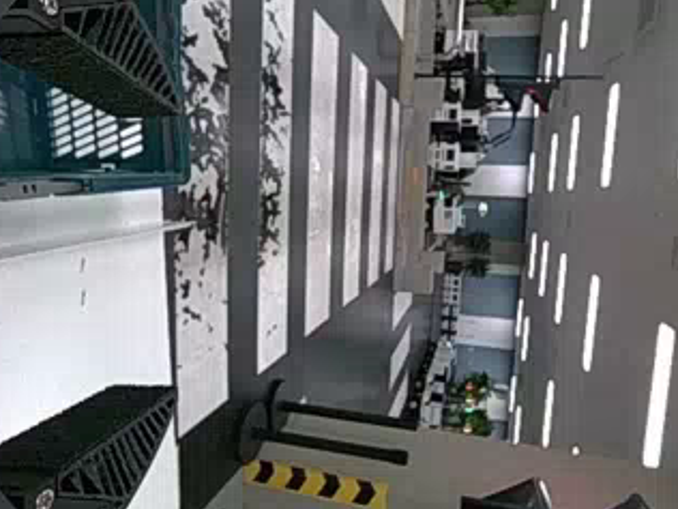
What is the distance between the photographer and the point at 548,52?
11002mm

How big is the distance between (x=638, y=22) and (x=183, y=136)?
5.982 metres

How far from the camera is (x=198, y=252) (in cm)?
201.9

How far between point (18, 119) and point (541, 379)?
389.91 inches

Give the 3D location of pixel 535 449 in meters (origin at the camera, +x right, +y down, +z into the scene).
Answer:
(1.203, 1.198, 2.803)

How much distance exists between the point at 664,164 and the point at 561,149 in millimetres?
5278

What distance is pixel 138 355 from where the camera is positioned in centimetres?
60.7

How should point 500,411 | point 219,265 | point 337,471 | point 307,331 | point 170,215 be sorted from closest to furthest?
1. point 170,215
2. point 219,265
3. point 337,471
4. point 307,331
5. point 500,411

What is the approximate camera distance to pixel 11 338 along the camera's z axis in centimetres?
44.3

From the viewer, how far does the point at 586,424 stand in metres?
5.714

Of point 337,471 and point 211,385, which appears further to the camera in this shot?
point 337,471

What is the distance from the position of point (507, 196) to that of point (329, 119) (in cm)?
1078.2

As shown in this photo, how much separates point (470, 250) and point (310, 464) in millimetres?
11581

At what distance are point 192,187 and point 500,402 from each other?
43.078 feet

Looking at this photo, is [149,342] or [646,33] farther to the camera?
[646,33]

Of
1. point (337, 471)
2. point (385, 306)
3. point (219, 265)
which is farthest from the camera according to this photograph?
point (385, 306)

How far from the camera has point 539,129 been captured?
12183mm

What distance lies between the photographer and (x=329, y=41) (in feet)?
11.066

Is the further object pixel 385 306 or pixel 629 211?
pixel 385 306

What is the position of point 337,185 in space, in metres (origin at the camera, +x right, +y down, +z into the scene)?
(-0.006, -0.564, 3.820)

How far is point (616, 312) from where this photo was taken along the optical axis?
495.2cm

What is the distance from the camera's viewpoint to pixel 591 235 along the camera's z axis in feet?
20.720

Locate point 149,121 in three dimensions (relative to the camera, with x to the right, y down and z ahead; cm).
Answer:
(-16.7, -11.7, 41.2)
